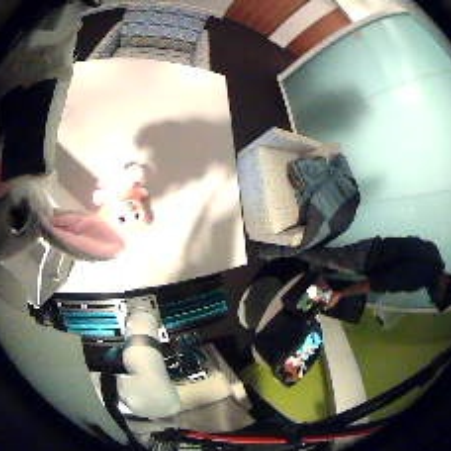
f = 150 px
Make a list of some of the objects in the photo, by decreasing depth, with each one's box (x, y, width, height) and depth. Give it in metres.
- white armchair: [237, 127, 99, 120]; 1.027 m
- small white figurine: [93, 162, 59, 62]; 0.297 m

